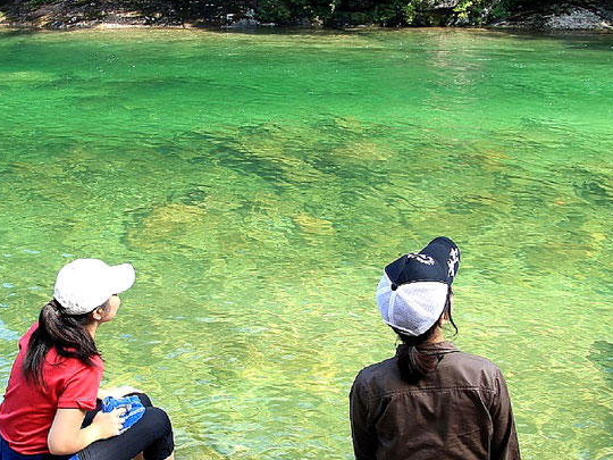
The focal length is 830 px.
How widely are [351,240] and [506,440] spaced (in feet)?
14.6

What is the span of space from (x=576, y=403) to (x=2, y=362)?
3.48 m

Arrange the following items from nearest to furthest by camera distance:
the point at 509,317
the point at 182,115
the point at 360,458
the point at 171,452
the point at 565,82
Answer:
the point at 360,458 < the point at 171,452 < the point at 509,317 < the point at 182,115 < the point at 565,82

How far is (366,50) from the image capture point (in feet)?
60.8

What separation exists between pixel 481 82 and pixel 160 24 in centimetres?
1164

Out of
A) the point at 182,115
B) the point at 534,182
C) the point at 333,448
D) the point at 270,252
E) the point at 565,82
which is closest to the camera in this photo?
the point at 333,448

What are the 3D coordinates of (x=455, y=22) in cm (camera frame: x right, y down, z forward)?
(409, -571, 2335)

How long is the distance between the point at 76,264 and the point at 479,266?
424 centimetres

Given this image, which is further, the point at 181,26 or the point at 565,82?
the point at 181,26

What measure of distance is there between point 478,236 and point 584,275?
103 cm

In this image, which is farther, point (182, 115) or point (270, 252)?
point (182, 115)

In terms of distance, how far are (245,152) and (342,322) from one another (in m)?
4.65

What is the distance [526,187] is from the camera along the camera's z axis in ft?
28.5

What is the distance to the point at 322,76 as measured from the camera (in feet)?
49.7

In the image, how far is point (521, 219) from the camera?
775 centimetres

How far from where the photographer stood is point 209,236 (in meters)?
7.31

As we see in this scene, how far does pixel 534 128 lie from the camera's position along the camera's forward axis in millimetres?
11227

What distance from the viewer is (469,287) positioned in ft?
20.7

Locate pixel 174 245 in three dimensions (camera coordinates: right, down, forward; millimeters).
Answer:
(-1137, 136, 7088)

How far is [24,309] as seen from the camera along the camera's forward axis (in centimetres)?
586

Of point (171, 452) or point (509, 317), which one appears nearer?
point (171, 452)

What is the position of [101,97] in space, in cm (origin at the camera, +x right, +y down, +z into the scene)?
(-331, -215, 1330)

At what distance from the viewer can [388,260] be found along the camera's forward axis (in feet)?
22.4
